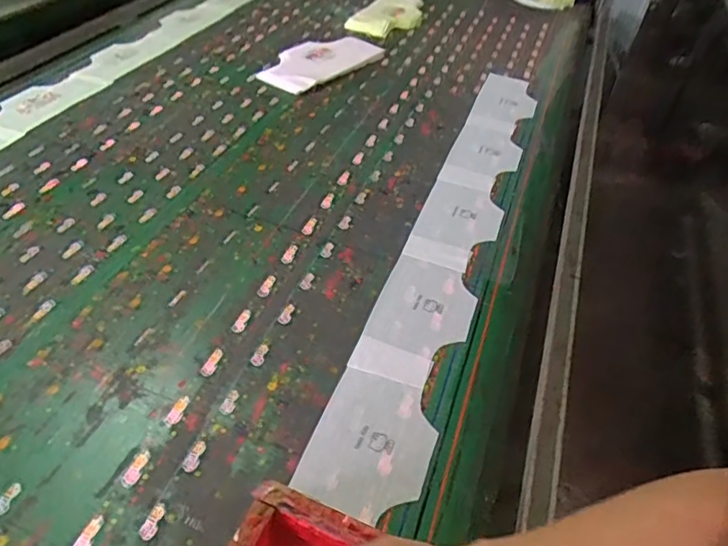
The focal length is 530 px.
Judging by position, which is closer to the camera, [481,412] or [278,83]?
[481,412]

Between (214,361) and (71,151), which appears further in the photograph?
(71,151)

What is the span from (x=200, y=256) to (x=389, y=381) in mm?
356

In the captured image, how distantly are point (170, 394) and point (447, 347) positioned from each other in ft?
1.18

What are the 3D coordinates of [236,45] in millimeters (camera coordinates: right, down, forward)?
(-314, -558, 1309)

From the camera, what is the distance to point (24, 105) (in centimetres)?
107.3

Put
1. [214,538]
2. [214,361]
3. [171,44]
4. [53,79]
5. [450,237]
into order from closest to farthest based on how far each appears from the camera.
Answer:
1. [214,538]
2. [214,361]
3. [450,237]
4. [53,79]
5. [171,44]

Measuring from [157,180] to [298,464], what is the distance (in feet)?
1.93

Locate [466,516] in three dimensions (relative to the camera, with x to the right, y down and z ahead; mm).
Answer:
(111, 263, 576)

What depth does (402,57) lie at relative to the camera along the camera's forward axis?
1321 mm

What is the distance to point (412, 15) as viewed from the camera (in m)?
1.48

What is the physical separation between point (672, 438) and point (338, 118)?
5.361 feet

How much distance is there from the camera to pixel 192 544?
20.95 inches

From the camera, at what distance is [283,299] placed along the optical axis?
772mm

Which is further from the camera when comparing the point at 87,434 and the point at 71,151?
the point at 71,151

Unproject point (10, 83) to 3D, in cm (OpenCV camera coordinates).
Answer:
(-74.2, -39.8, 112.1)

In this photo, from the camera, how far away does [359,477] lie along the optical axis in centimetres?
59.5

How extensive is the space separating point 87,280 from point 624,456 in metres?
1.85

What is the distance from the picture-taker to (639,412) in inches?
75.41

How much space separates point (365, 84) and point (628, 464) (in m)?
1.59

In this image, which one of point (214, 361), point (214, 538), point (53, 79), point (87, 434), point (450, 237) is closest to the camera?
point (214, 538)

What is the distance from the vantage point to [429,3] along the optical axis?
5.055 feet

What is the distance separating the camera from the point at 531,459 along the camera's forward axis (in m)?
0.60
